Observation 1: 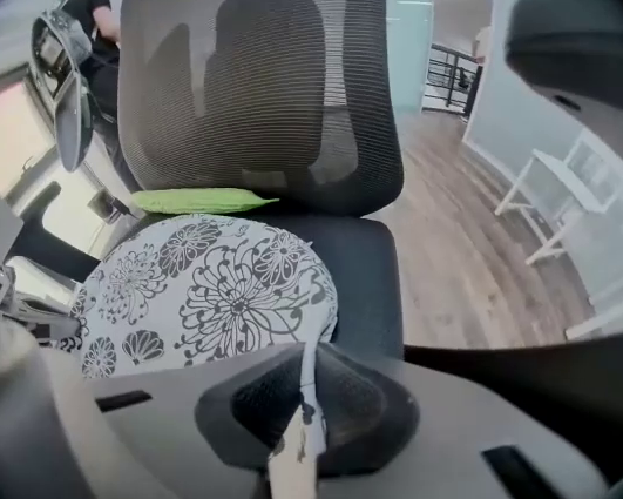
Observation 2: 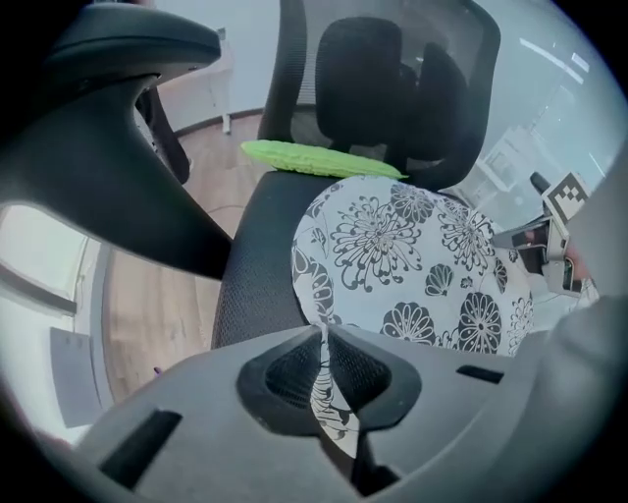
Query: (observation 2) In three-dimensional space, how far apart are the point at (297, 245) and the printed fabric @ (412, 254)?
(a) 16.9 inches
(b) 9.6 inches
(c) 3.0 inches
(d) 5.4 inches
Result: (d) 5.4 inches
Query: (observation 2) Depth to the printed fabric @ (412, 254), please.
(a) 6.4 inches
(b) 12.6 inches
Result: (a) 6.4 inches
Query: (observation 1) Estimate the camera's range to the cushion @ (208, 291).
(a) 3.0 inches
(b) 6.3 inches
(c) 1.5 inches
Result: (b) 6.3 inches
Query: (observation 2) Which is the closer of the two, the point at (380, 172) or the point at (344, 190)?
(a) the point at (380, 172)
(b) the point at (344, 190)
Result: (b) the point at (344, 190)
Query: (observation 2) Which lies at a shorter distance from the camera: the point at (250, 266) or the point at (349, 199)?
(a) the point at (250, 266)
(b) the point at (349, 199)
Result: (a) the point at (250, 266)
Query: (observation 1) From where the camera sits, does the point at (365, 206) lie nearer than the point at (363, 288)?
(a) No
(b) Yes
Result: (a) No
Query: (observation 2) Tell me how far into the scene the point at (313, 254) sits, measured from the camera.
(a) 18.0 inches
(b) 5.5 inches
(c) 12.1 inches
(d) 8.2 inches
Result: (b) 5.5 inches
